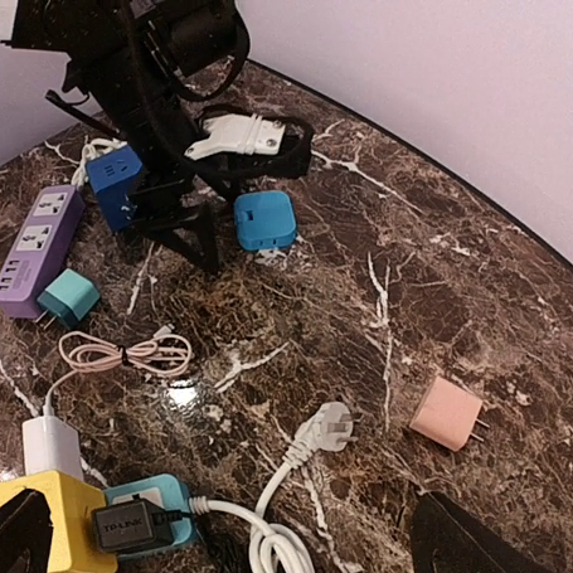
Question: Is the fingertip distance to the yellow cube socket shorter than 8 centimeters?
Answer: no

